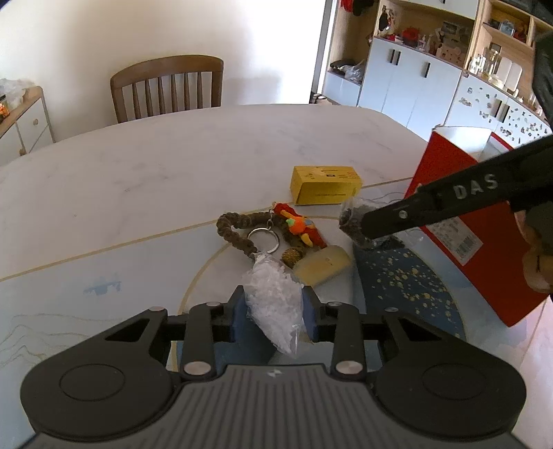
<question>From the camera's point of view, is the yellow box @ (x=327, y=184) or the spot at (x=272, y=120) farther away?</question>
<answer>the spot at (x=272, y=120)</answer>
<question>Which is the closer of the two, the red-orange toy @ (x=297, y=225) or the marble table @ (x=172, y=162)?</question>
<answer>the red-orange toy</answer>
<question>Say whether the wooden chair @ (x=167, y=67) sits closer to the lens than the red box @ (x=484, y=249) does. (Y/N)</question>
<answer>N</answer>
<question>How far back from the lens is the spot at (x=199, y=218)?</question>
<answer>approx. 23.8 cm</answer>
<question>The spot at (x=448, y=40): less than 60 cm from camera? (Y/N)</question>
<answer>N</answer>
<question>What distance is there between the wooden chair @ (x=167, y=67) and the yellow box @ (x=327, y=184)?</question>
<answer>approx. 89.3 cm</answer>
